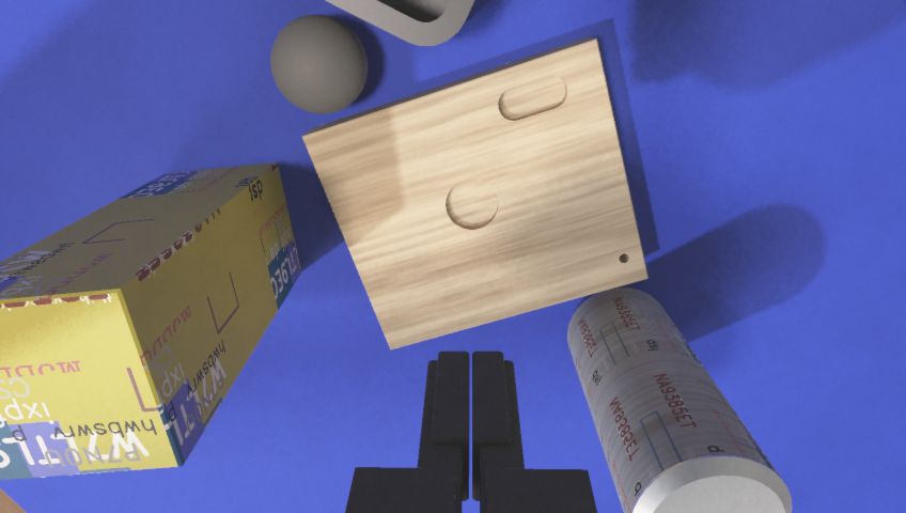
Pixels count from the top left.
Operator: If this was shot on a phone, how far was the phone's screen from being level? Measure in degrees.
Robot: approximately 22 degrees
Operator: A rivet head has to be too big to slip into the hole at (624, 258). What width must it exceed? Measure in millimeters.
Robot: approximately 5mm
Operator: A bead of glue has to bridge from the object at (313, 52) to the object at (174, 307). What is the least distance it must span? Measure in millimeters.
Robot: approximately 34mm
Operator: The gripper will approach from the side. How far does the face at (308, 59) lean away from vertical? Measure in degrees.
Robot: approximately 80 degrees
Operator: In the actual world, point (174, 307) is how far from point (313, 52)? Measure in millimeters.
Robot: approximately 111mm
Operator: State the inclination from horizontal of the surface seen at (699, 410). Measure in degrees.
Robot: approximately 90 degrees
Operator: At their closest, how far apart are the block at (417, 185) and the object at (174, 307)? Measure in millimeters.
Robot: approximately 23mm
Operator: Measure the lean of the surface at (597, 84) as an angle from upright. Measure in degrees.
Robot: approximately 90 degrees
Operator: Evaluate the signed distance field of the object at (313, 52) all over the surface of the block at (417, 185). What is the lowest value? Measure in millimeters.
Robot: approximately 5mm
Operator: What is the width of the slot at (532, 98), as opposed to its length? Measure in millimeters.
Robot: approximately 14mm
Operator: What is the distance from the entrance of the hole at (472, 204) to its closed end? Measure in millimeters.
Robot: approximately 5mm
